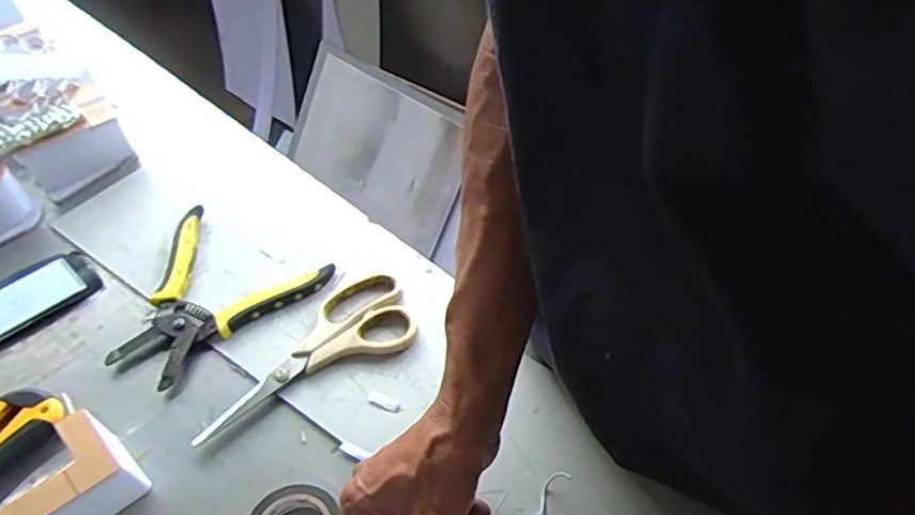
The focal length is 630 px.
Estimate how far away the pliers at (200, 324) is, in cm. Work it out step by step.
Edge pixels: (199, 204), (113, 365)
Actual span parallel to the image plane ≈ 14.7 cm
Apparent span = √((199 − 113)² + (365 − 204)²) = 183 px
Distance = focal length × actual span / apparent span = 630 × 14.7 / 183 = 50.6 cm
